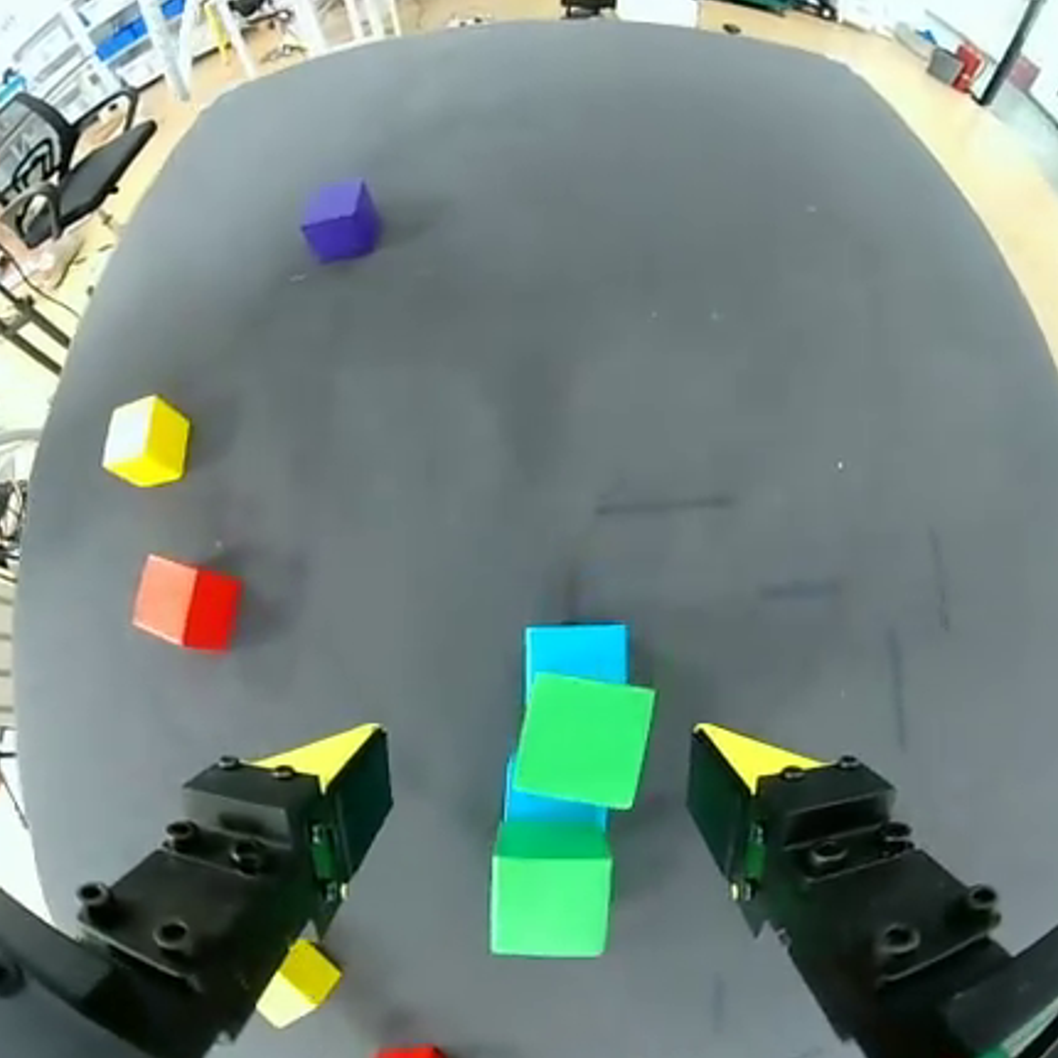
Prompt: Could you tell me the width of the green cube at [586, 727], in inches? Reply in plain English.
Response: The green cube at [586, 727] has a width of 1.1 inches.

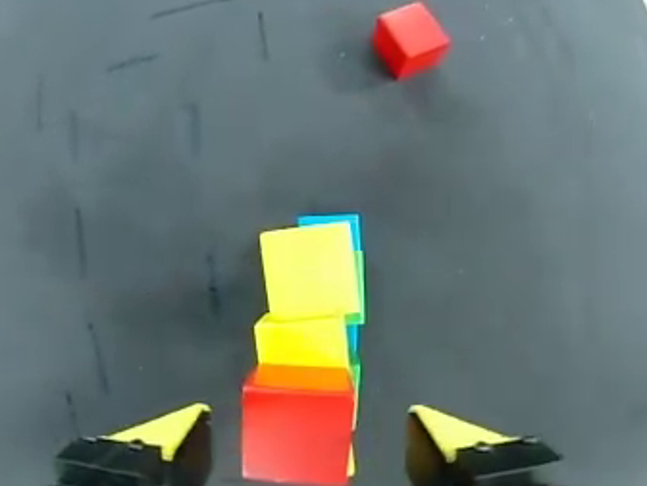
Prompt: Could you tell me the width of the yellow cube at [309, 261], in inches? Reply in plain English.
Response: The yellow cube at [309, 261] has a width of 1.1 inches.

